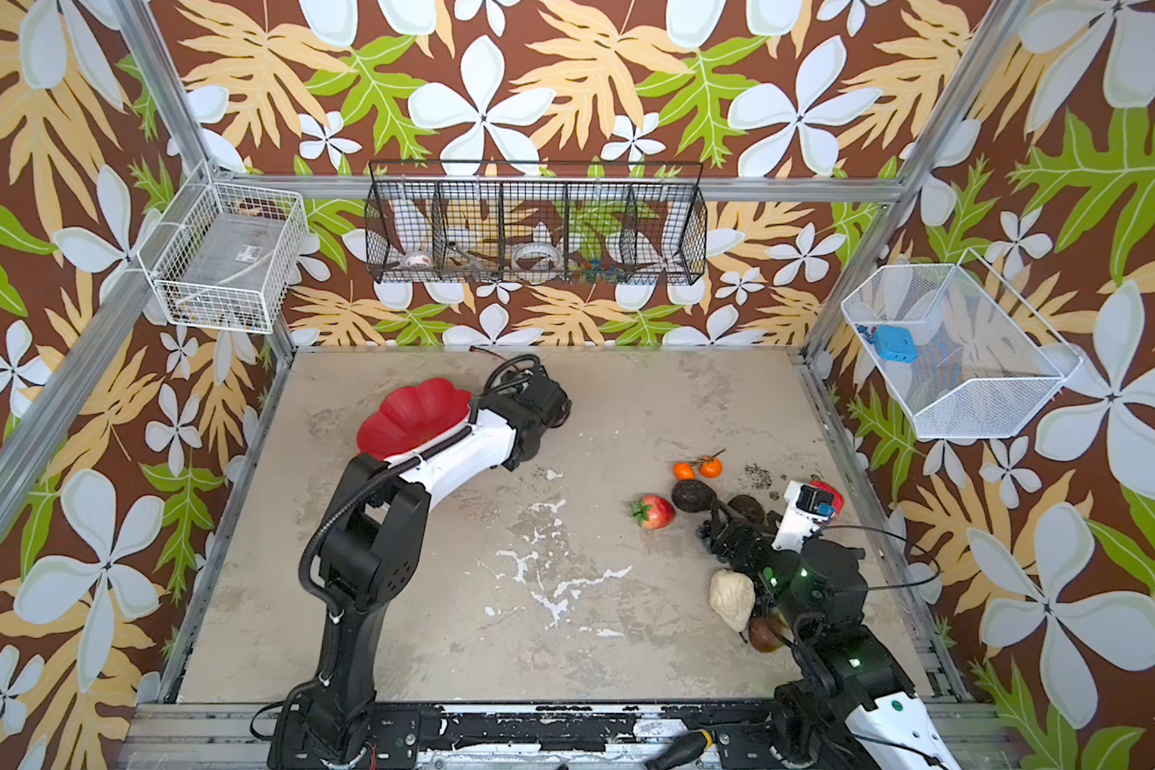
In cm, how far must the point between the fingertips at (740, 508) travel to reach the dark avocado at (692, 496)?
14.2
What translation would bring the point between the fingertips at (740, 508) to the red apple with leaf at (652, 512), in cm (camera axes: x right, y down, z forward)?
-9.9, 3.0, 12.7
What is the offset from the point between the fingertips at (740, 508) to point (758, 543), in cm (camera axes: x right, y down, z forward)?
-2.0, 2.3, -10.8
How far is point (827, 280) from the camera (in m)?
1.127
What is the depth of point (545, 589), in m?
0.892
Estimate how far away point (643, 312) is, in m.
1.188
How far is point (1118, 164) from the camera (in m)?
0.609
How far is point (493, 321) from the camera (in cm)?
121.2
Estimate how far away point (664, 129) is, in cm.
88.2
